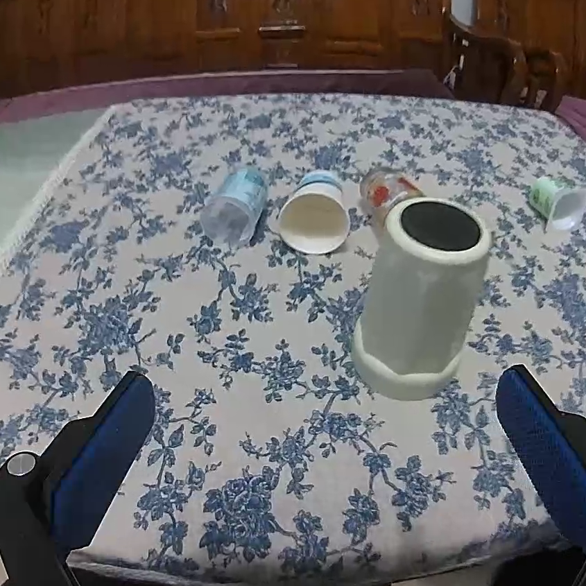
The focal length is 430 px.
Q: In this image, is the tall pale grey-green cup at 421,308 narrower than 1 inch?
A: No
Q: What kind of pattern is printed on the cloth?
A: It has blue flowers and leafy branches on a pale background.
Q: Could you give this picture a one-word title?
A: Tabletop
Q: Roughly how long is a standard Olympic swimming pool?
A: An Olympic swimming pool is 50 metres long.
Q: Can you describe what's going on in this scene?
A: A gripper with two dark, blue-padded fingers is reaching over a table covered with a patterned cloth. A tall pale container with a dark round top stands nearby, and several cups or small containers lie on their sides behind it. Dark wooden furniture fills the background.
